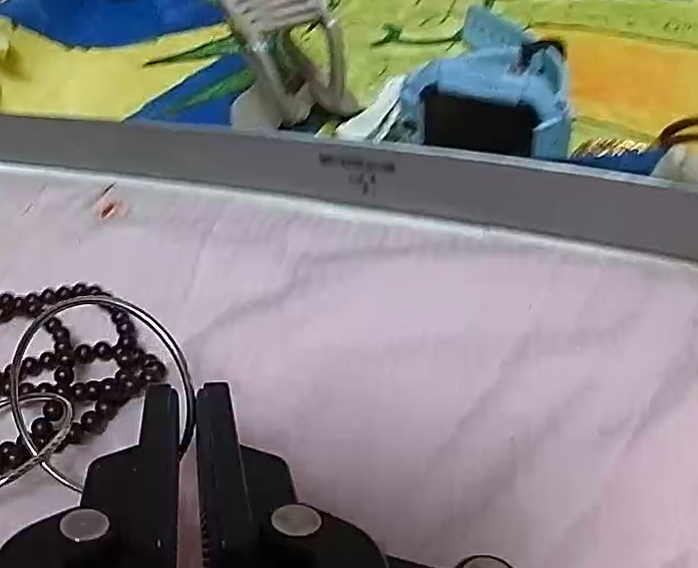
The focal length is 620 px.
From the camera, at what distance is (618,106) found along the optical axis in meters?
0.222

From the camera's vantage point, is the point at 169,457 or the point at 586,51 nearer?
the point at 169,457

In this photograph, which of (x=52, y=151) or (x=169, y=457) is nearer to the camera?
(x=169, y=457)

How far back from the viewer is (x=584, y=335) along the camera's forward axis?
6.43 inches

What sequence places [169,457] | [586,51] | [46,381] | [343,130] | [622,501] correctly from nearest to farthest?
1. [169,457]
2. [622,501]
3. [46,381]
4. [343,130]
5. [586,51]

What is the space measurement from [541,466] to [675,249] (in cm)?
8.2

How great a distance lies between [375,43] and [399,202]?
0.346ft

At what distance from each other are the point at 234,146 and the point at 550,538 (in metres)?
0.144

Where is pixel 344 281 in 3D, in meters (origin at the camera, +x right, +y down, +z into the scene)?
(-0.001, -0.001, 0.180)

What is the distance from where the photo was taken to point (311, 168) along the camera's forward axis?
18.8cm

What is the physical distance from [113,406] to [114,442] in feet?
0.033

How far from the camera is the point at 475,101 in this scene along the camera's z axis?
0.568 feet

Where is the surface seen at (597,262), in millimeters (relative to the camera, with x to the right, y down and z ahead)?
(77, -5, 179)

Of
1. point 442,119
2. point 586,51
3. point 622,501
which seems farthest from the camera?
point 586,51

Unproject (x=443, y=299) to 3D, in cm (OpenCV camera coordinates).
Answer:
(2.7, 0.5, 17.4)

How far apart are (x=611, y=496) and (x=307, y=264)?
0.109 m

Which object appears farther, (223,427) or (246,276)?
(246,276)

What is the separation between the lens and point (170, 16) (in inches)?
11.66

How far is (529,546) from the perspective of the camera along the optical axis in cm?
12.8

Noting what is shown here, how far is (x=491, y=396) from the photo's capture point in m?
0.154

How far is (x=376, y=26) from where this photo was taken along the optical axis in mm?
268

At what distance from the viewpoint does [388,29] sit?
267 millimetres

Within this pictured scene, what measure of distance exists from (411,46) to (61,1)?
0.179 meters
